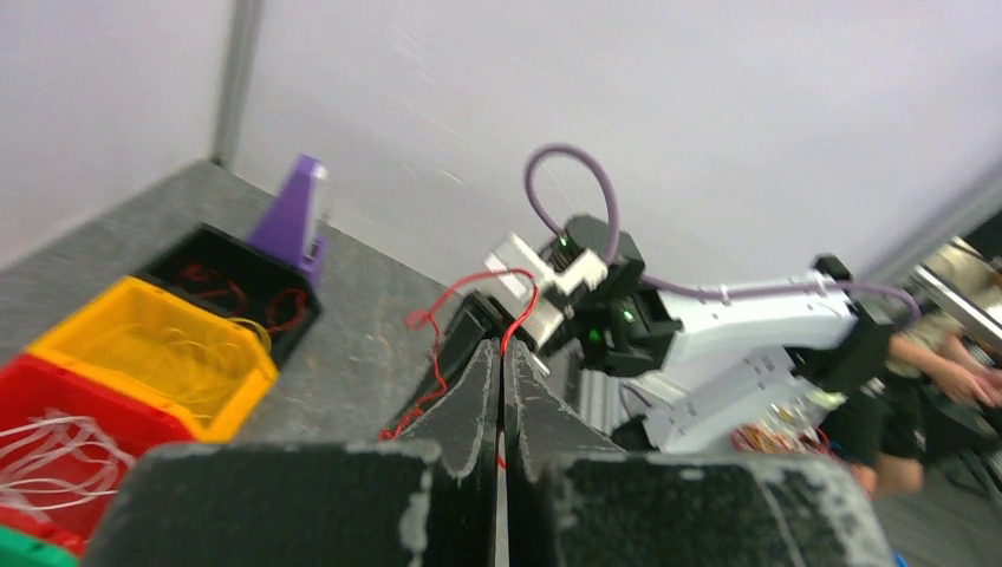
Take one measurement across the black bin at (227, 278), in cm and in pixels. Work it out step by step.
Real span ≈ 18.0 cm
Edge pixels: (174, 246), (307, 330)
Apparent span = √((307 − 174)² + (330 − 246)²) = 157 px
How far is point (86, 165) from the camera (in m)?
0.61
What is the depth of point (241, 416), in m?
0.54
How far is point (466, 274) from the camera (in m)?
0.93
